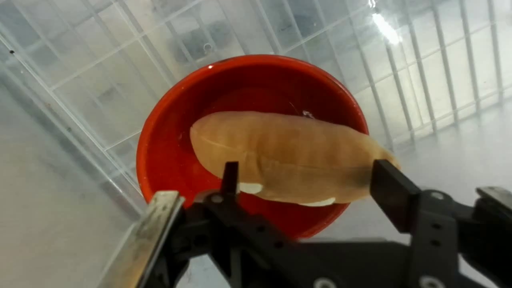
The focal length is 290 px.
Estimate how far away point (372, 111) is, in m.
0.256
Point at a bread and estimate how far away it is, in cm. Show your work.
Pixel: (305, 157)
Edge pixels: (287, 202), (299, 116)
Apparent size = √((299 - 287)² + (202 - 116)²) = 87 px
True size ≈ 5.3 cm
Depth = focal length · true size / apparent size = 290 · 5.3 / 87 = 17.7 cm
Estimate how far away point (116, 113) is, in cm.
23.8
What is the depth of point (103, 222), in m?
0.246
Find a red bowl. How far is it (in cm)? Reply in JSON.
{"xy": [264, 83], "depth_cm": 20.8}
